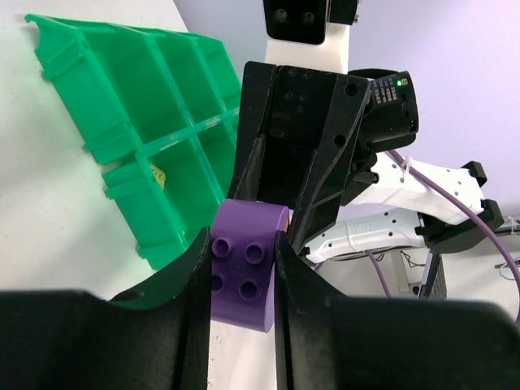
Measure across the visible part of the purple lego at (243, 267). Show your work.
Actual size: about 5.4 cm
Edges: (235, 324), (253, 202)
Size in the image = sqrt((253 - 235)^2 + (324 - 202)^2) = 123 px
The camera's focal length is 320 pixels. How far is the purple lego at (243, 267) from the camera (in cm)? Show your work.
Depth = focal length * actual size / size in the image = 320 * 5.4 / 123 = 14.0 cm
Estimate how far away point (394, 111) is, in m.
0.268
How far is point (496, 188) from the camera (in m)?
0.741
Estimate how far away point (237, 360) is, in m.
0.565
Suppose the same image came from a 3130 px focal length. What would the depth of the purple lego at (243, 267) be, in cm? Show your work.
Depth = focal length * actual size / size in the image = 3130 * 5.4 / 123 = 137.4 cm
